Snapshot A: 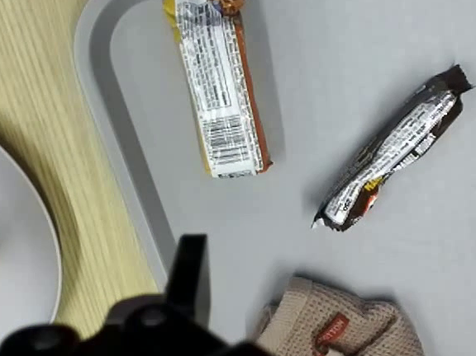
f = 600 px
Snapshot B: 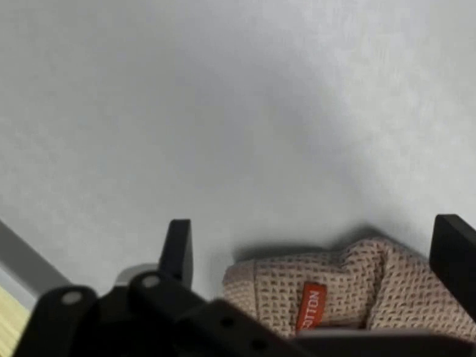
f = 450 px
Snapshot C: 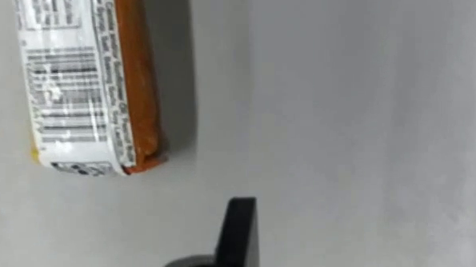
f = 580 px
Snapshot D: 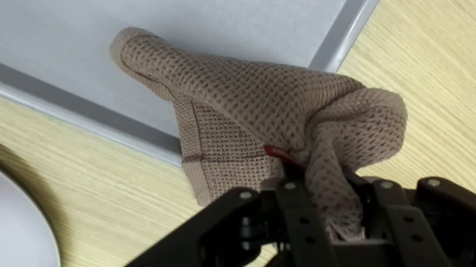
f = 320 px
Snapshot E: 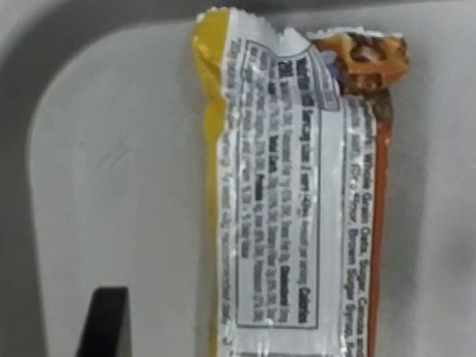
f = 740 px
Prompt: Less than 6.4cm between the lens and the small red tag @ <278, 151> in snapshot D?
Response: No.

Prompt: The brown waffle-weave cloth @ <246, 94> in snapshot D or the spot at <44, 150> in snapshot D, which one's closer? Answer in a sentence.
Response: The brown waffle-weave cloth @ <246, 94> in snapshot D is nearer the lens.

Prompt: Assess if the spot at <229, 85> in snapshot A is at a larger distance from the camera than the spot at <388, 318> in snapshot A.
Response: No.

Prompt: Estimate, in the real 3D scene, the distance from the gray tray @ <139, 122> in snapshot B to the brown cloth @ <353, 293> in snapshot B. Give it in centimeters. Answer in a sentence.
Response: They're about 14.3cm apart.

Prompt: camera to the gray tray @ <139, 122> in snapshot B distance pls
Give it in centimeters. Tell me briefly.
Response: Approximately 23.6cm.

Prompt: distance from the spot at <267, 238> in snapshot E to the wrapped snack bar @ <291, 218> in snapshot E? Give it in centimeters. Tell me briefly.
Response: About 0.7cm.

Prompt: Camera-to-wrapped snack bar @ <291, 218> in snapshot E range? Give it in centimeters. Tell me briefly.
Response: Close to 16.9cm.

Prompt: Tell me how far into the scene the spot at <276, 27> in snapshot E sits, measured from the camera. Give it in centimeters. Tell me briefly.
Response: Maybe 19.3cm.

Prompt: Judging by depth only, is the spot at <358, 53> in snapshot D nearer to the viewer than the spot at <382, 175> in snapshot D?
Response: Yes.

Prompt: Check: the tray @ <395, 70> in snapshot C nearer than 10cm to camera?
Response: No.

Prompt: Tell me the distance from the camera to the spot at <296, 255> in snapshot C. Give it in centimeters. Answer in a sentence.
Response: The camera is 22.8cm from the spot at <296, 255> in snapshot C.

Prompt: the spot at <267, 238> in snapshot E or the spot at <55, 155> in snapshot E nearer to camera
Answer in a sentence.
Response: The spot at <267, 238> in snapshot E is closer to the camera.

